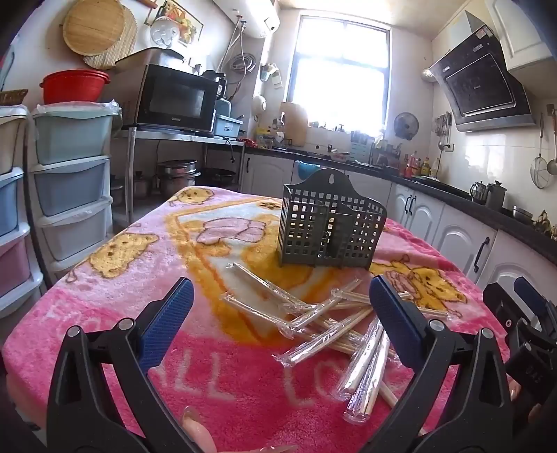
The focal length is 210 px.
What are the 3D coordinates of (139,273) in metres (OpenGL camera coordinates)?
(-0.197, -0.072, -0.253)

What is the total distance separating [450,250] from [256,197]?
832 millimetres

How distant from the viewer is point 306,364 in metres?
0.172

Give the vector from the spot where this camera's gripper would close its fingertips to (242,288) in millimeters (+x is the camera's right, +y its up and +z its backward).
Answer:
(-48, -53, -144)

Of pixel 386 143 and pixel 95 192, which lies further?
pixel 386 143

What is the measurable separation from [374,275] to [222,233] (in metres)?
0.308

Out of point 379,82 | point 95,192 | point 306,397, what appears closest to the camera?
point 306,397

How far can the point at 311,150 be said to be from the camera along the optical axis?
7.075 feet

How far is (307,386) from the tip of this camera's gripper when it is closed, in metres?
0.114

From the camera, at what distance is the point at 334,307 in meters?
0.242

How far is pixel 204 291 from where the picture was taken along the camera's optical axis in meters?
0.254

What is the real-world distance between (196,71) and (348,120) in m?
1.609

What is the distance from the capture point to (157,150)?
119.4 centimetres

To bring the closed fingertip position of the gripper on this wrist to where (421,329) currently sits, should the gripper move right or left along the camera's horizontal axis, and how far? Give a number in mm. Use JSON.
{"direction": "right", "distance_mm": 54}

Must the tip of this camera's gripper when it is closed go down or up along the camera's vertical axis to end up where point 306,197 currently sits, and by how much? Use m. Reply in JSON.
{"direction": "up", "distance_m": 0.080}

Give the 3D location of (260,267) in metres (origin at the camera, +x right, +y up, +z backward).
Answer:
(-0.028, -0.070, -0.334)

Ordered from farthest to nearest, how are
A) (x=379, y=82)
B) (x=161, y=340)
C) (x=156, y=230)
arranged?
(x=379, y=82) → (x=156, y=230) → (x=161, y=340)

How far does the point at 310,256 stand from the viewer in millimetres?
353

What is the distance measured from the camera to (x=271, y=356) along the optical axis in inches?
6.94

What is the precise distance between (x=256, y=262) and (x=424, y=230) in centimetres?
102.3

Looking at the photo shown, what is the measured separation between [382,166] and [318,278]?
182.3cm

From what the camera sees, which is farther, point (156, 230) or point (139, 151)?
point (139, 151)

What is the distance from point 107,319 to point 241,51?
2202mm

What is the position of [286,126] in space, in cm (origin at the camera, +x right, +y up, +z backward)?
(8.5, 99.4, -208.1)

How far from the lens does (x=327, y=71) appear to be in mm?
1964

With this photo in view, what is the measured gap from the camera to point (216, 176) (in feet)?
4.858

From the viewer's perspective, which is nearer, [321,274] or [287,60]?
[321,274]
